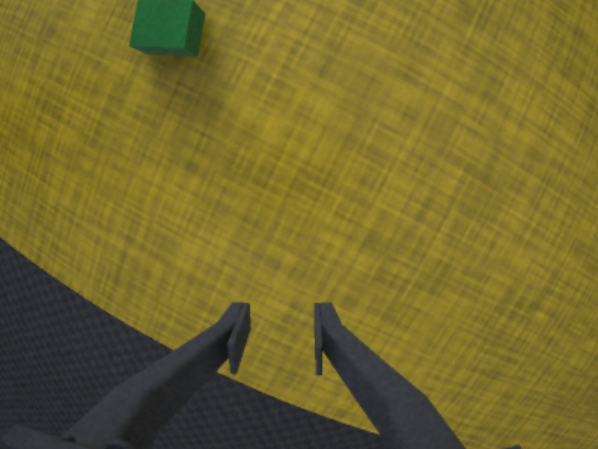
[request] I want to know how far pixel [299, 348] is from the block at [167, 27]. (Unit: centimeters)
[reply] Looks like 20.4cm.
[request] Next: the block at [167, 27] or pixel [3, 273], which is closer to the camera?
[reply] The block at [167, 27] is closer to the camera.
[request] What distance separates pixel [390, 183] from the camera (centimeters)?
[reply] Approximately 21.3cm.
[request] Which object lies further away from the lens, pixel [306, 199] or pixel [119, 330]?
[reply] Pixel [119, 330] is the farther one.
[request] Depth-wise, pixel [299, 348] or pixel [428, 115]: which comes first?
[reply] Pixel [428, 115] is nearer.
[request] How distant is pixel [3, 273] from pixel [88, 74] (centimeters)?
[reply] Just about 149.1cm.
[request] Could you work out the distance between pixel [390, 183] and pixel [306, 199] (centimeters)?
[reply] Somewhere around 4.9cm.
